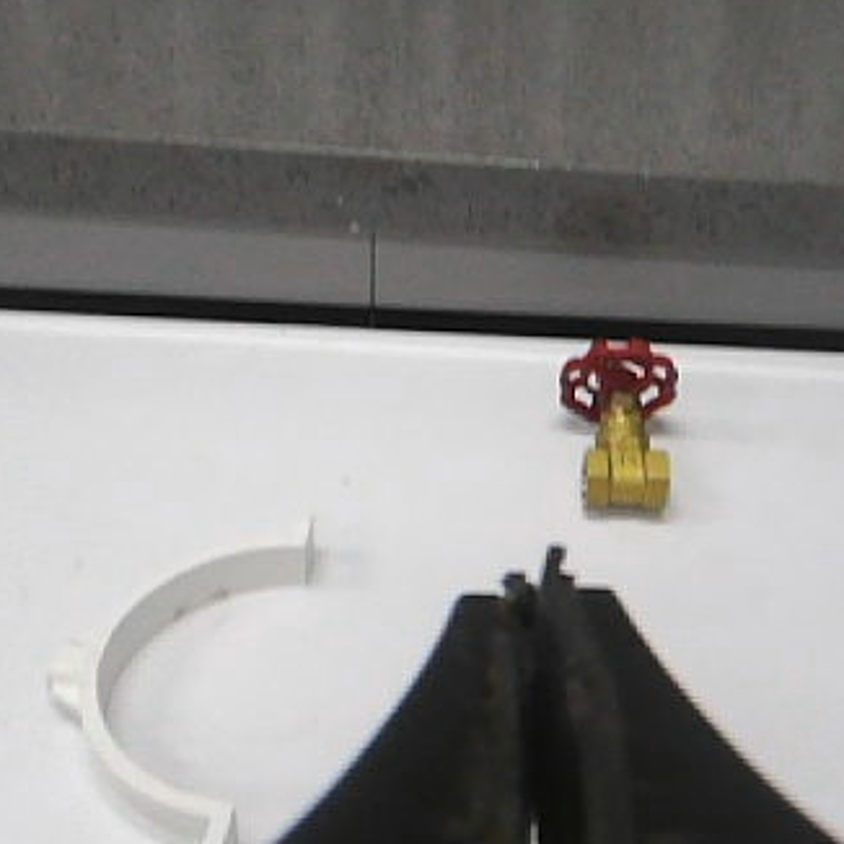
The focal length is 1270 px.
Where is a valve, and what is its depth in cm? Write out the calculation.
Location: (620, 381)
Edges: (613, 507), (620, 341)
Apparent size = sqrt((620 - 613)^2 + (507 - 341)^2) = 166 px
Actual size ≈ 7.3 cm
Distance from the camera = focal length * actual size / apparent size = 1270 * 7.3 / 166 = 55.8 cm
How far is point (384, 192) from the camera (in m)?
0.571
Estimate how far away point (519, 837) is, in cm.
8.3
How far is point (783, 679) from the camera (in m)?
0.453
